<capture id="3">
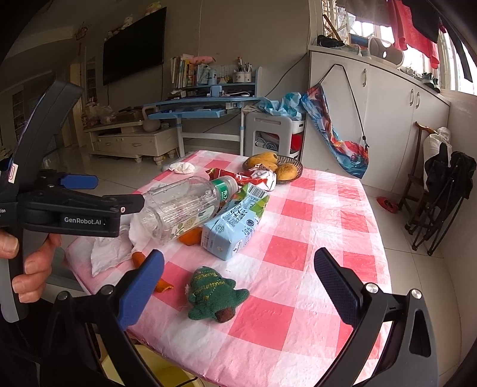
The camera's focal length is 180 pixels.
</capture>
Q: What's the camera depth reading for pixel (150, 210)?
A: About 19.7 centimeters.
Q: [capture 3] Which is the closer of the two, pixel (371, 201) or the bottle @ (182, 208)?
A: The bottle @ (182, 208).
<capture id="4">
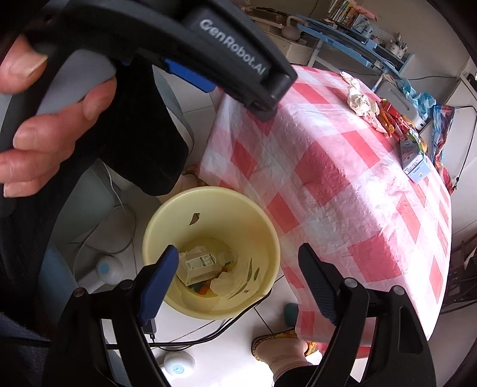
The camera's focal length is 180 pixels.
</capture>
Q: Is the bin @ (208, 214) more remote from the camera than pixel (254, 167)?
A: Yes.
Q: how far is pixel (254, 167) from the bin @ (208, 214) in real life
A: About 15.8 centimeters.
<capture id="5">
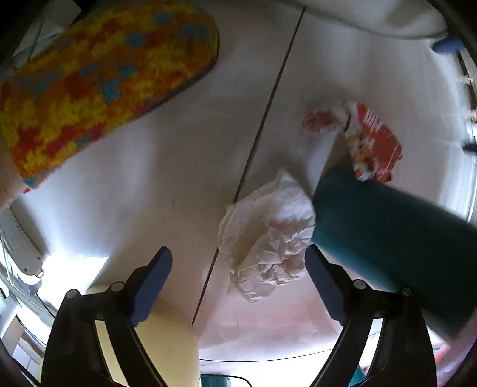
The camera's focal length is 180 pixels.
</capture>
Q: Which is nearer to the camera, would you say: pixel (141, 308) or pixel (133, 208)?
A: Pixel (141, 308).
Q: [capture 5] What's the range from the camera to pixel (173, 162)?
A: About 12.3 centimeters.
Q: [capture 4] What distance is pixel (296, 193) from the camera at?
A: About 22.9 centimeters.
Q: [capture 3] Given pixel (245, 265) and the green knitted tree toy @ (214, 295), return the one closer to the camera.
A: The green knitted tree toy @ (214, 295).
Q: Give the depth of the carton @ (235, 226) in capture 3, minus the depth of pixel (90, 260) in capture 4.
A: -18.1 centimeters.
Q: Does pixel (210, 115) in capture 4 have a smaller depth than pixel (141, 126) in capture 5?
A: No.
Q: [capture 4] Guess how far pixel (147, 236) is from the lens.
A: About 25.5 centimeters.
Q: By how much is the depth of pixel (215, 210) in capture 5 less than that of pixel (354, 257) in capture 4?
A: 3.6 centimeters.
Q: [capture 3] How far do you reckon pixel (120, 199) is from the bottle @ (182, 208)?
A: About 8.4 centimeters.
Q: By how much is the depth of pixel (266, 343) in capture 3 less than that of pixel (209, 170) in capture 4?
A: 25.2 centimeters.
